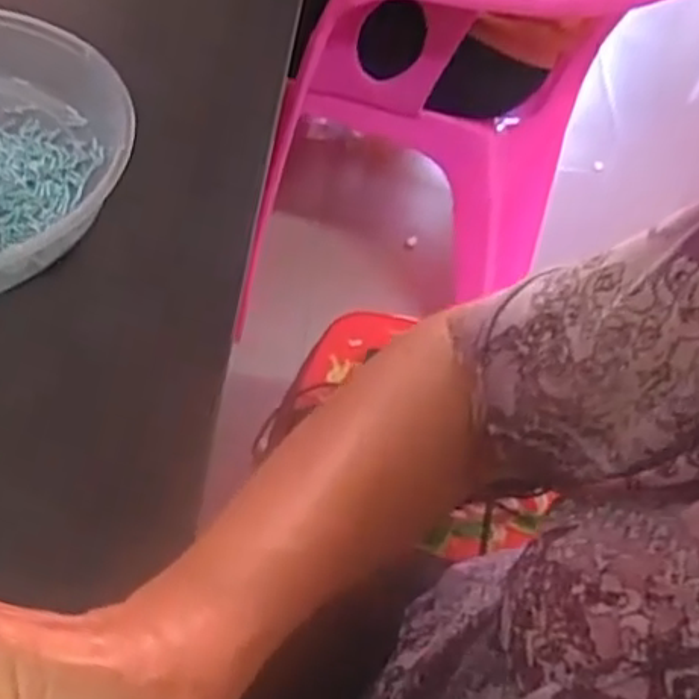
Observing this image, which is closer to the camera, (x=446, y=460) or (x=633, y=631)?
(x=633, y=631)

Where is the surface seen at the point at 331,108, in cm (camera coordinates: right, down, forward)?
(-3.1, -32.2, 118.3)

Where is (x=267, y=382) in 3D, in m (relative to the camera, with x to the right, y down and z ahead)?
(-0.136, 0.055, 1.371)

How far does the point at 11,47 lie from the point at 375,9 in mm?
573

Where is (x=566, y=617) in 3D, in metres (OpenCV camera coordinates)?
(0.064, 0.083, 0.274)

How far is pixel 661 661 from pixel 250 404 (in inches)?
44.66

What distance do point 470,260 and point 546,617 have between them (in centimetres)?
127.8

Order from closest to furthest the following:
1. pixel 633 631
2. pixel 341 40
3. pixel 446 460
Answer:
pixel 633 631
pixel 446 460
pixel 341 40

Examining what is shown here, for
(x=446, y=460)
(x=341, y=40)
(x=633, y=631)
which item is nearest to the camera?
(x=633, y=631)

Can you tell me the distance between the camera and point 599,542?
0.290 m

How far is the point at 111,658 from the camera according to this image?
206 millimetres

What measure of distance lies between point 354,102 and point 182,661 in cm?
102.6

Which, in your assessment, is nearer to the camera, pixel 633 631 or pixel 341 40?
pixel 633 631

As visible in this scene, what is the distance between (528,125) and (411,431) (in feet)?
3.358

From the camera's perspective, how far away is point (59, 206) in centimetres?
44.3

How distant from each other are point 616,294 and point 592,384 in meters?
0.030

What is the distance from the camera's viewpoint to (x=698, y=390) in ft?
0.860

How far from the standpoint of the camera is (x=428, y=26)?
1.022m

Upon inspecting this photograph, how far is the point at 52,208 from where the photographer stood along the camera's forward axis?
1.441 feet

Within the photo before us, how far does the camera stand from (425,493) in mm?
325

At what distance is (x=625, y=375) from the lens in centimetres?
29.3

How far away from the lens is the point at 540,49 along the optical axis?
1.155 metres
